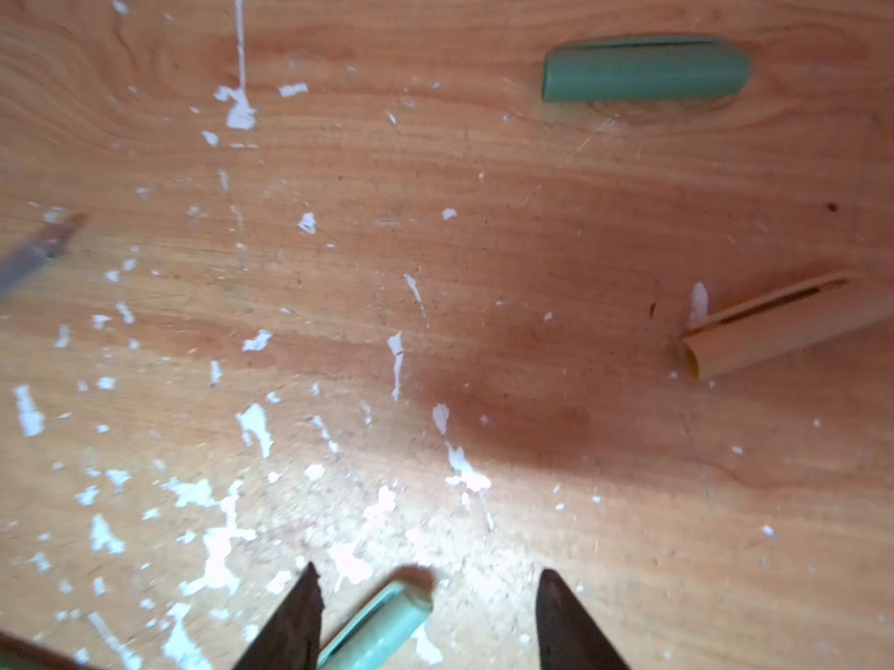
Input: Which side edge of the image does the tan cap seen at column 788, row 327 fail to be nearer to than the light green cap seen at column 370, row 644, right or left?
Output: Left.
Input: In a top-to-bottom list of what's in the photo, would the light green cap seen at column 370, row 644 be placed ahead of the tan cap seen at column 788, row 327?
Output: No.
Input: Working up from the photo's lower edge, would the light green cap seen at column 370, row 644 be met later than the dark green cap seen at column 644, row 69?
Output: No.
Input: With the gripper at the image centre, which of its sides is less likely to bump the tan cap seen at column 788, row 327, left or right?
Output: Left.
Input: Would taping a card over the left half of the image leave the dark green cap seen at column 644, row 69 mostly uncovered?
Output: Yes.
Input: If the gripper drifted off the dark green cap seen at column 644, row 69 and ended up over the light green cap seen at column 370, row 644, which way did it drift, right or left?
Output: Left.
